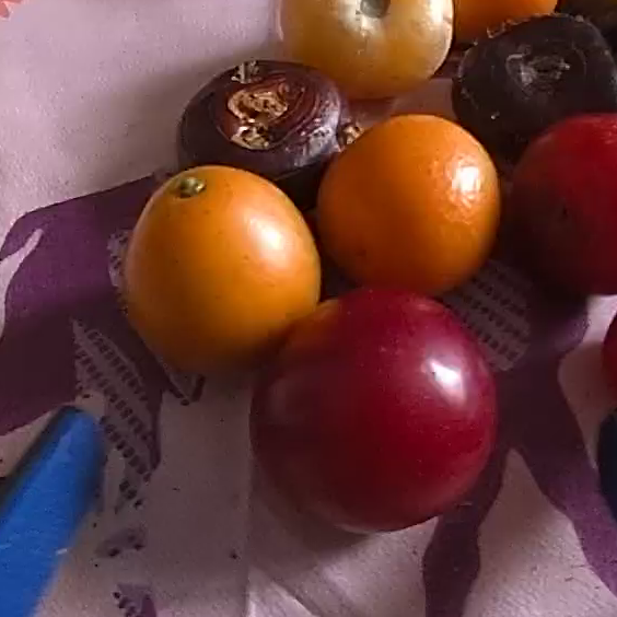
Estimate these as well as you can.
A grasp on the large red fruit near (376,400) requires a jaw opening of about 0.04m.
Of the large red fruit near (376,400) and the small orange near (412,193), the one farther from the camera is the small orange.
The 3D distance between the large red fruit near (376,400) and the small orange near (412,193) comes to 0.04m.
